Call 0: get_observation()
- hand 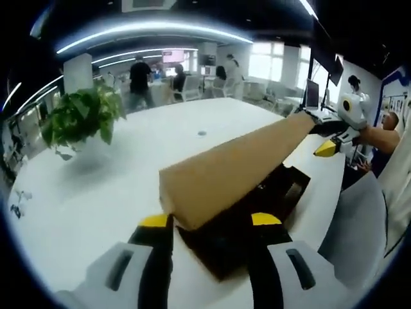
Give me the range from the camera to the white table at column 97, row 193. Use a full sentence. The z-distance from the camera to the white table at column 97, row 193 is 0.29 m.
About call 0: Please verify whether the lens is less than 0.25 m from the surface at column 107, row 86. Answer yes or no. No
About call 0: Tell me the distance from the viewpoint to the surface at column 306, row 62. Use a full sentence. From where the picture was taken, the surface at column 306, row 62 is about 2.95 m away.
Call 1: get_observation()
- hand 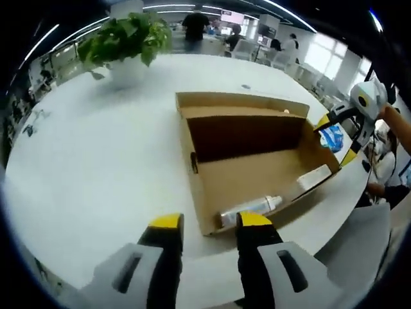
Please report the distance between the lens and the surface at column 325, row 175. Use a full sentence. The z-distance from the camera to the surface at column 325, row 175 is 0.20 m.
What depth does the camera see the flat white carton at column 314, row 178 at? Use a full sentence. Looking through the camera, the flat white carton at column 314, row 178 is about 0.19 m away.
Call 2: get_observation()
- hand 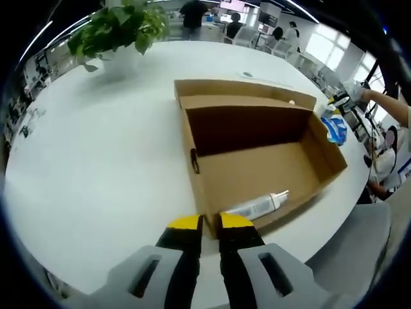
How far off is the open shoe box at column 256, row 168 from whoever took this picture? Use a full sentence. The open shoe box at column 256, row 168 is at a depth of 0.24 m.
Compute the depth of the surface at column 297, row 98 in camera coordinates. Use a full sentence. The distance from the camera to the surface at column 297, row 98 is 0.28 m.
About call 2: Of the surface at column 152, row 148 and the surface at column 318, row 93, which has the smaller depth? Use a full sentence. Of the surface at column 152, row 148 and the surface at column 318, row 93, the camera is closer to the surface at column 152, row 148.
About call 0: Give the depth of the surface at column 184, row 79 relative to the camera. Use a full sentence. From the lens, the surface at column 184, row 79 is about 2.32 m away.
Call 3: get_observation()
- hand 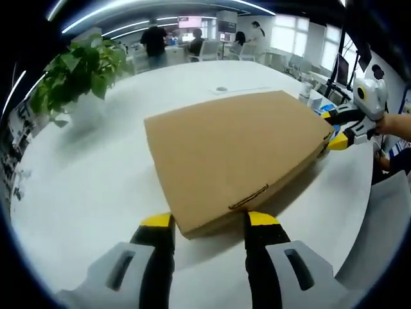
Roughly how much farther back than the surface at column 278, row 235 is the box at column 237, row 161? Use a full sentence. Relative to the surface at column 278, row 235, the box at column 237, row 161 is further back by 0.05 m.
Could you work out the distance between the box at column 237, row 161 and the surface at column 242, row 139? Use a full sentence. The distance separating the box at column 237, row 161 and the surface at column 242, row 139 is roughly 0.03 m.
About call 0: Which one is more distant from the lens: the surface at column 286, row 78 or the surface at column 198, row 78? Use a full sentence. Comparing how far the surface at column 286, row 78 and the surface at column 198, row 78 are from the camera, the farther is the surface at column 286, row 78.
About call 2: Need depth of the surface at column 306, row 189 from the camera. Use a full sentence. The camera is separated from the surface at column 306, row 189 by 0.23 m.
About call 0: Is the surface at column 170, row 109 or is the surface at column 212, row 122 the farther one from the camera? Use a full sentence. Depth comparison of the surface at column 170, row 109 and the surface at column 212, row 122: the farther is the surface at column 170, row 109.
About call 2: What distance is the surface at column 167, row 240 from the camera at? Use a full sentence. Looking through the camera, the surface at column 167, row 240 is about 0.07 m away.
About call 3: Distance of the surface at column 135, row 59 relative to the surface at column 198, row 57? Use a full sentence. Taking depth into account, the surface at column 198, row 57 and the surface at column 135, row 59 are 1.32 m apart.
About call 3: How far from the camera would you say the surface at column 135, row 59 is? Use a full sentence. The surface at column 135, row 59 lies at roughly 1.94 m from the camera.
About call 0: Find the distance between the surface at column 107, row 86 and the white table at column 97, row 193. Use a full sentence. The Euclidean distance from the surface at column 107, row 86 to the white table at column 97, row 193 measures 0.39 m.
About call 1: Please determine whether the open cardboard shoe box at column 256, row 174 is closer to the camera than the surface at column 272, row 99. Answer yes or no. Yes
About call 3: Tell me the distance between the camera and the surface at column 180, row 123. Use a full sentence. From the look of it, the surface at column 180, row 123 is 0.15 m from the camera.
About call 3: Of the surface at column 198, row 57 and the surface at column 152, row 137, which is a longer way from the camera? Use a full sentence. Given the surface at column 198, row 57 and the surface at column 152, row 137, the farther one from the lens is the surface at column 198, row 57.
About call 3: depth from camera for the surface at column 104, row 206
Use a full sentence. Seen from the camera, the surface at column 104, row 206 lies at a depth of 0.17 m.
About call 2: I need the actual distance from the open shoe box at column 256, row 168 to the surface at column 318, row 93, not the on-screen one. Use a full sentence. The real-world distance between the open shoe box at column 256, row 168 and the surface at column 318, row 93 is approximately 0.82 m.
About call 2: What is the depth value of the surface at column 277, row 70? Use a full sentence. In camera coordinates, the surface at column 277, row 70 has a depth of 0.61 m.
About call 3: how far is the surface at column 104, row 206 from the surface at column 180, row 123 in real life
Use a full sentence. The Euclidean distance from the surface at column 180, row 123 to the surface at column 104, row 206 measures 0.19 m.
